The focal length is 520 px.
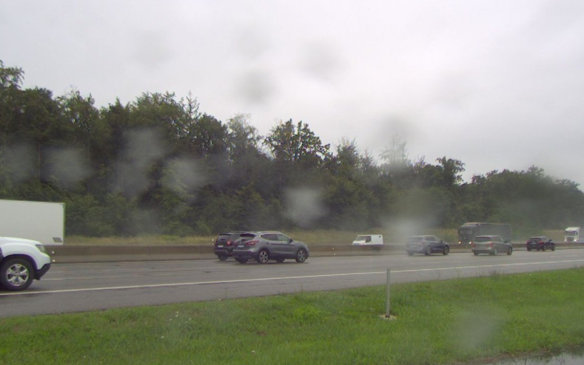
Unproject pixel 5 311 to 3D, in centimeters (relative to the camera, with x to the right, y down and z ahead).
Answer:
(-402, 171, 695)

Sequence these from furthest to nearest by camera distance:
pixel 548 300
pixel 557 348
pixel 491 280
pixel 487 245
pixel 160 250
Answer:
pixel 487 245
pixel 160 250
pixel 491 280
pixel 548 300
pixel 557 348

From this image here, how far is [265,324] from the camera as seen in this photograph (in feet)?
26.1

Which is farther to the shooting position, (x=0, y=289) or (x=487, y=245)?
(x=487, y=245)

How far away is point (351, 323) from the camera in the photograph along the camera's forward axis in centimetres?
864

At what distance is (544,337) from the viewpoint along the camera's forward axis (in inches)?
289

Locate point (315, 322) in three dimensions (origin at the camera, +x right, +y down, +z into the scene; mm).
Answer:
(365, 2195, 8418)

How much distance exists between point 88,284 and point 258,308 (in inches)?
180

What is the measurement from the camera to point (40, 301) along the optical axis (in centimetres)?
826

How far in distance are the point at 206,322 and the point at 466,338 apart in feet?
12.0

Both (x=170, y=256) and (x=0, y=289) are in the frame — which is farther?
(x=170, y=256)

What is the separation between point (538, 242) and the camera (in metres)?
61.5

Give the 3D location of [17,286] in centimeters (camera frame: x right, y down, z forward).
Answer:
(-590, 212, 1070)

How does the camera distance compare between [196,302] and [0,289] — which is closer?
[196,302]

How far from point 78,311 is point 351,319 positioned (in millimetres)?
4581

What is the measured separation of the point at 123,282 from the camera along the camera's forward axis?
11567 mm

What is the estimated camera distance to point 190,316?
7.68 m

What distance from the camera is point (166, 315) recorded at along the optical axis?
756cm

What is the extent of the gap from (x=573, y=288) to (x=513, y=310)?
5.47 meters

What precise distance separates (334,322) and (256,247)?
16.8m

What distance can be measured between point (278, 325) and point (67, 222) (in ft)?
120

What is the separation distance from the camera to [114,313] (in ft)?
23.8

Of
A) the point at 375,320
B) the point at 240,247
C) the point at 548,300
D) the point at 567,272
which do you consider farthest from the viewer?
the point at 240,247
